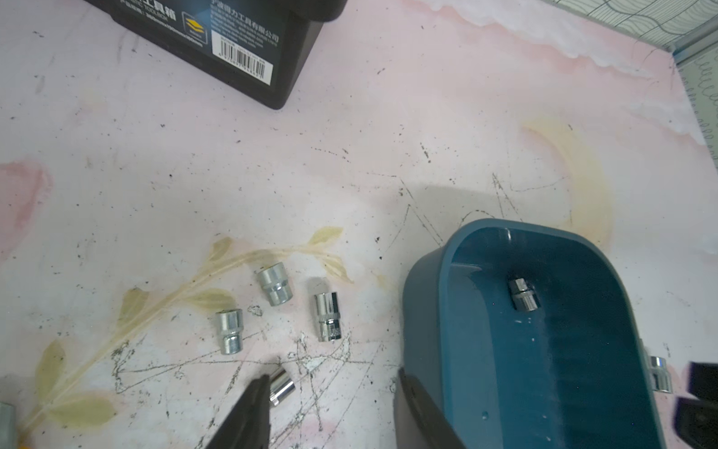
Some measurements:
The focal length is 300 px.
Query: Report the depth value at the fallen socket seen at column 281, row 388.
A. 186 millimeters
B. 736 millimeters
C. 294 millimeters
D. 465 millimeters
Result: A
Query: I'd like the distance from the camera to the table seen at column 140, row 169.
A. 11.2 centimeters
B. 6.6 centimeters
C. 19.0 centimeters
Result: C
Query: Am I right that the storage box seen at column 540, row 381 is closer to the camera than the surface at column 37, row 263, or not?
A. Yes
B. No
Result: B
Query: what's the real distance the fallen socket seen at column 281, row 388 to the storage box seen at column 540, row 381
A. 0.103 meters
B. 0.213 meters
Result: B
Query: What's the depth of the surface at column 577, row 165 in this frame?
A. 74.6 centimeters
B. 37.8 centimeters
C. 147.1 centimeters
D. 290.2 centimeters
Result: B
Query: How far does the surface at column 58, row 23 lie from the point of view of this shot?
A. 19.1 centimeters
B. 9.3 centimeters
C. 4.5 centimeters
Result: A
